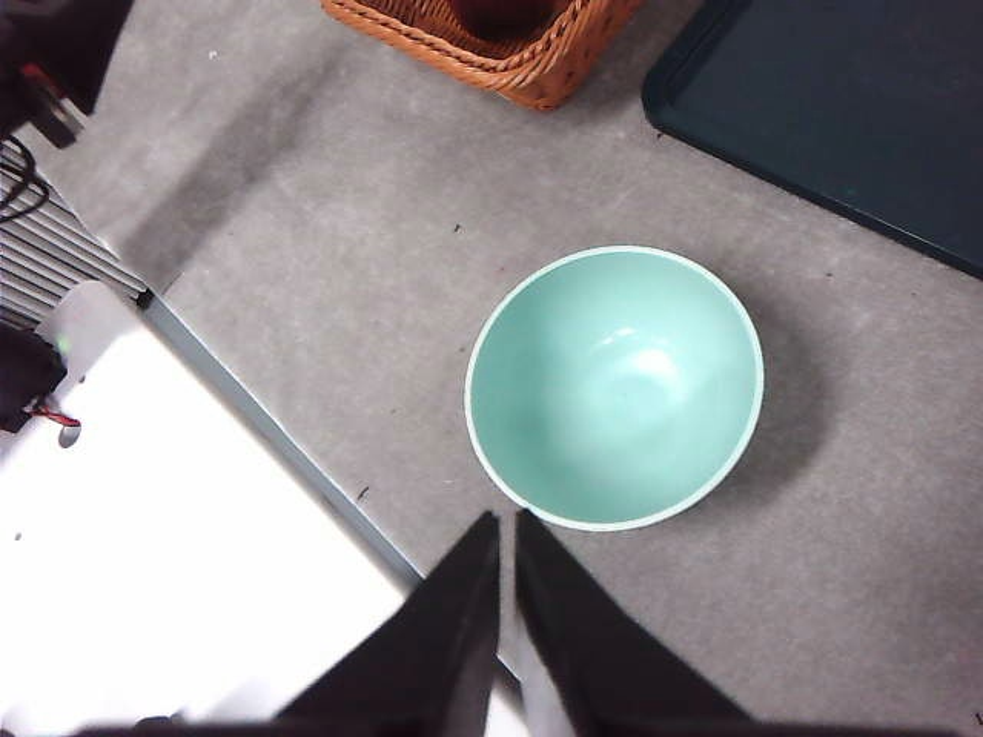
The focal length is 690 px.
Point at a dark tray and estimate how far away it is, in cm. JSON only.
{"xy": [845, 100], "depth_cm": 33.7}
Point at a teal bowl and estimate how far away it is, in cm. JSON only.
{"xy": [616, 380], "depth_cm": 33.1}
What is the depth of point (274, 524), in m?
0.37
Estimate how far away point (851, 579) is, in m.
0.27
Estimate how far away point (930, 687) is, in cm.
24.9
